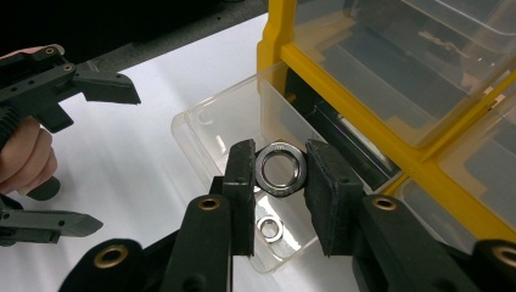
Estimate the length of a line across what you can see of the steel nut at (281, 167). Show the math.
True span ≈ 1.8 cm
Edges: (281, 141), (281, 196)
Span in pixels = 196 − 141 = 55 px
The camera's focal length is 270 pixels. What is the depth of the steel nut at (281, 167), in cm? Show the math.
Distance = focal length × true span ÷ span in pixels = 270 × 1.8 ÷ 55 = 8.8 cm
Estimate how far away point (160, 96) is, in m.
0.327
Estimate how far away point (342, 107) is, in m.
0.171
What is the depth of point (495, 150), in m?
0.112
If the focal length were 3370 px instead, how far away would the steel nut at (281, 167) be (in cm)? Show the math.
Distance = focal length × true span ÷ span in pixels = 3370 × 1.8 ÷ 55 = 110.3 cm
